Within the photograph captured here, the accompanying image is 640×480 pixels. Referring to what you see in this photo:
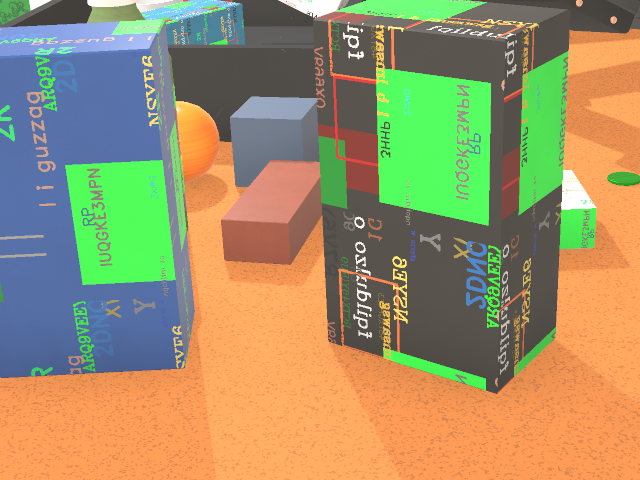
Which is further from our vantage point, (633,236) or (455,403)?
(633,236)

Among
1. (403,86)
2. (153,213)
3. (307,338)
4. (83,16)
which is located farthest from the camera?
(83,16)

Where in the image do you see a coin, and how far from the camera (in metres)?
[623, 178], 0.748 metres

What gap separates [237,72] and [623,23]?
288 mm

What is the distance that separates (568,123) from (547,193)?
38.0 cm

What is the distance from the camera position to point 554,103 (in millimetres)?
493

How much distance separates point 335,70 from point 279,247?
0.172 meters

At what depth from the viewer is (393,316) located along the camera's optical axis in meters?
0.528

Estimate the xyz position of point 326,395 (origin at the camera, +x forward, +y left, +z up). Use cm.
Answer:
(51.4, -0.3, -7.3)

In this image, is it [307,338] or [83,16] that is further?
[83,16]

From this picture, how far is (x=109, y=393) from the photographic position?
0.525 meters

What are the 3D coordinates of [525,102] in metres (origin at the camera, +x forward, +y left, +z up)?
(0.468, -0.088, 0.059)

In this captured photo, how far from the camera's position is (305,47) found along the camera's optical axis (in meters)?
0.825

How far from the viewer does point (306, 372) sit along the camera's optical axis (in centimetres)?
53.4

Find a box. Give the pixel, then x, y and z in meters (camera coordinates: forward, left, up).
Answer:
(442, 181), at (0.483, -0.054, 0.026)

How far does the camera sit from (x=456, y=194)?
48.1cm

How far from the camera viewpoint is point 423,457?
1.526 feet

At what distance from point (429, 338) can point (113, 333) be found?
0.153 m

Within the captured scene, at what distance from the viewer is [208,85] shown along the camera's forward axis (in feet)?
2.789
